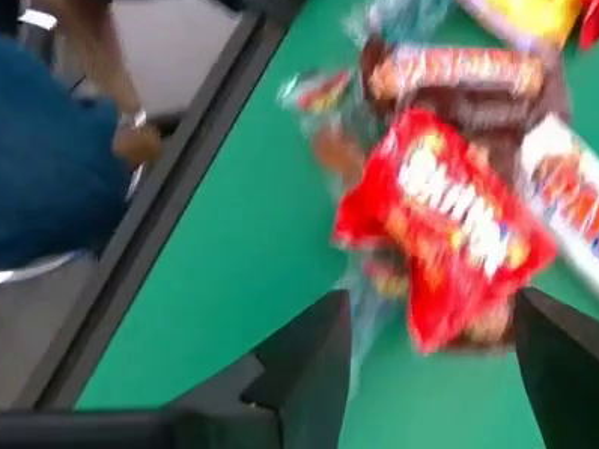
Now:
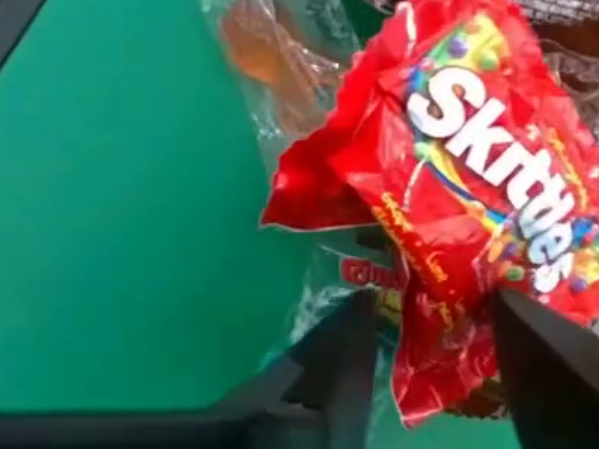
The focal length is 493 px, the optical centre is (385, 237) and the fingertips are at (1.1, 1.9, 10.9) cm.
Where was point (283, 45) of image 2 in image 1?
[347, 148]
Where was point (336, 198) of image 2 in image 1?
[367, 223]
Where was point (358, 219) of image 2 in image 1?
[383, 236]
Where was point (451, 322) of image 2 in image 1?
[434, 287]
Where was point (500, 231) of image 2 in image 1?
[457, 240]
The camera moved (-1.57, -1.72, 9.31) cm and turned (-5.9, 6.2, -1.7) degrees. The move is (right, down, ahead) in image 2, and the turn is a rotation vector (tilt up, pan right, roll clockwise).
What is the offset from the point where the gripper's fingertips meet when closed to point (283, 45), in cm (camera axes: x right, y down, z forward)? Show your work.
Same point in image 1: (347, 148)
Lens distortion: small
Corrected for the turn = (347, 148) rotated by (5.9, -6.2, 1.7) degrees = (295, 91)
Shift in y = 91 − 45 = 46 px
Pixels from centre = 91 − 237 = -146 px
Depth = (focal length × move down − pixels from centre × move ahead) / shift = (493 × (-1.72) − (-146) × 9.31) / 46 = (-847.96 − (-1359.26)) / 46 = 511.3 / 46 = 11.1 cm
Right of the camera = (x − centre x) × depth / focal length = (283 − 385) × 11.1 / 493 = -2.3 cm
Down from the camera = (y − centre y) × depth / focal length = (45 − 237) × 11.1 / 493 = -4.3 cm
From the fingertips = (right, down, depth) − fingertips = (-2.3, -4.3, 11.1) − (1.1, 1.9, 10.9) = (-3.4, -6.2, 0.2) cm
Between the fingers? no
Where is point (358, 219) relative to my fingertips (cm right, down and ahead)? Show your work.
Same point in image 1: (383, 236)
Lens distortion: small
Corrected for the turn = (383, 236) rotated by (5.9, -6.2, 1.7) degrees = (330, 184)
Shift in y = 184 − 219 = -35 px
Pixels from centre = 184 − 237 = -53 px
Depth = (focal length × move down − pixels from centre × move ahead) / shift = (493 × (-1.72) − (-53) × 9.31) / (-35) = (-847.96 − (-493.43)) / (-35) = -354.53 / (-35) = 10.1 cm
Right of the camera = (x − centre x) × depth / focal length = (358 − 385) × 10.1 / 493 = -0.6 cm
Down from the camera = (y − centre y) × depth / focal length = (219 − 237) × 10.1 / 493 = -0.4 cm
From the fingertips = (right, down, depth) − fingertips = (-0.6, -0.4, 10.1) − (1.1, 1.9, 10.9) = (-1.7, -2.3, -0.8) cm
Between the fingers? no
